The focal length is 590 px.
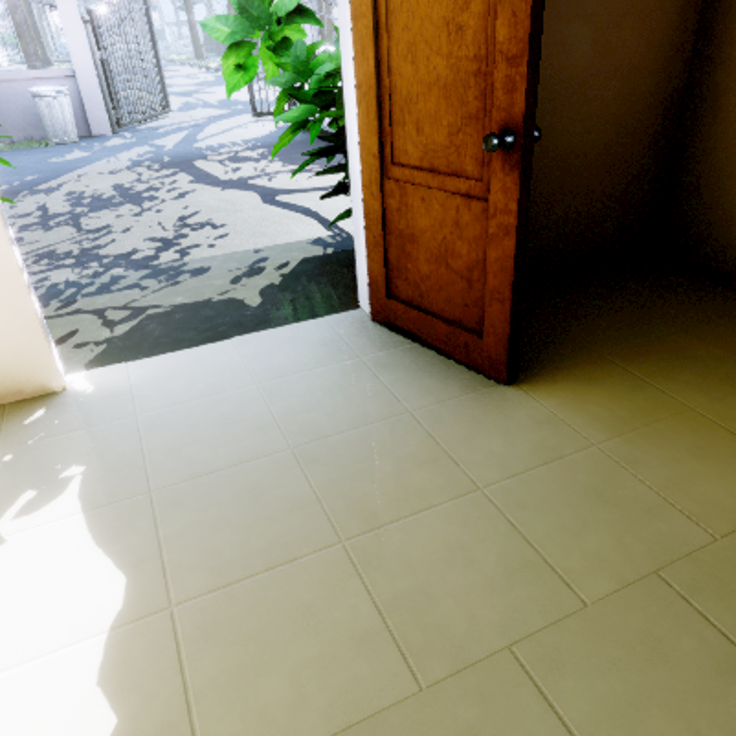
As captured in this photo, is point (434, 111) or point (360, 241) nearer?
point (434, 111)

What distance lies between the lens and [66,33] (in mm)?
11278

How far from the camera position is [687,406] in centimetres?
228

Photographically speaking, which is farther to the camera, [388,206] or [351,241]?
[351,241]

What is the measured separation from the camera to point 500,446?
7.04ft

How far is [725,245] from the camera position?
11.1 ft

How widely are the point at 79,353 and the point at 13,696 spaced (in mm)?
1876

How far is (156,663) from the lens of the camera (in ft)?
4.93

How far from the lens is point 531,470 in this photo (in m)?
2.02

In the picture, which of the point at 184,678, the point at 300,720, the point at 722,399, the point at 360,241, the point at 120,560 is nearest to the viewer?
the point at 300,720

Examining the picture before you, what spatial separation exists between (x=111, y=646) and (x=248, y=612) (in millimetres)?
347

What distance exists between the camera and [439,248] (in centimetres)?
256

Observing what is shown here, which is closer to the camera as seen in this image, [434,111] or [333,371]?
[434,111]

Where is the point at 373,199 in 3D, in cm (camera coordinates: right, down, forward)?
(4, -80, 277)

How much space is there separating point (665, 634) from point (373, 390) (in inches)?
56.7

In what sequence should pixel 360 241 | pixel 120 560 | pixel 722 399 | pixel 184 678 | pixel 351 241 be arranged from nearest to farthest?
pixel 184 678, pixel 120 560, pixel 722 399, pixel 360 241, pixel 351 241

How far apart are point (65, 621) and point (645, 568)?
1.61 meters

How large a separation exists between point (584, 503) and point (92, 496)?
165 centimetres

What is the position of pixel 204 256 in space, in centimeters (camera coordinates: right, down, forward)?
(-143, -100, 533)

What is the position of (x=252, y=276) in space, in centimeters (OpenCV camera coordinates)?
(-73, -59, 383)

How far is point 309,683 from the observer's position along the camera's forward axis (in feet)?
4.65

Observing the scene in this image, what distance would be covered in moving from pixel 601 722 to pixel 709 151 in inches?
130

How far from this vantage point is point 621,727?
1264 mm
